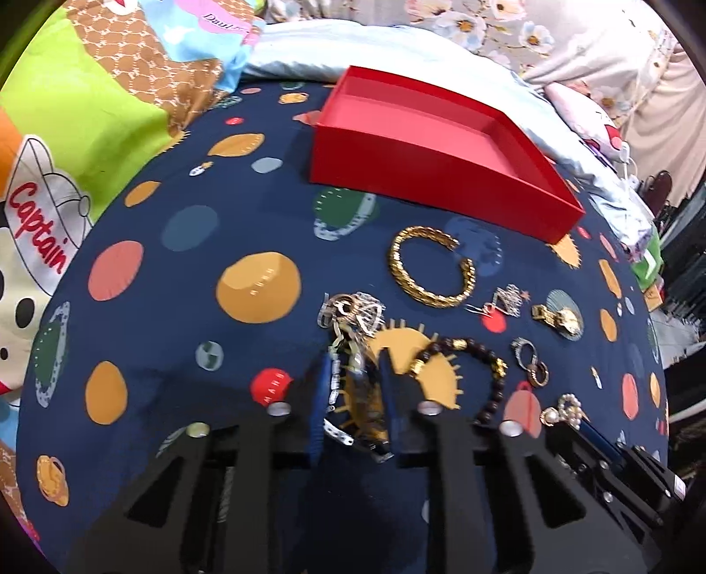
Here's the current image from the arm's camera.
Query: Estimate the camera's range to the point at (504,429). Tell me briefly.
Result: 63 mm or so.
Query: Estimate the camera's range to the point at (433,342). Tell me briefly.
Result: 139 mm or so.
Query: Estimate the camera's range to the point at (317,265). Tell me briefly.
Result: 156 mm or so.
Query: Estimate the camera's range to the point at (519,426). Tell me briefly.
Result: 63 mm or so.
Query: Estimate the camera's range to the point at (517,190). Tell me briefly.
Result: 171 mm or so.
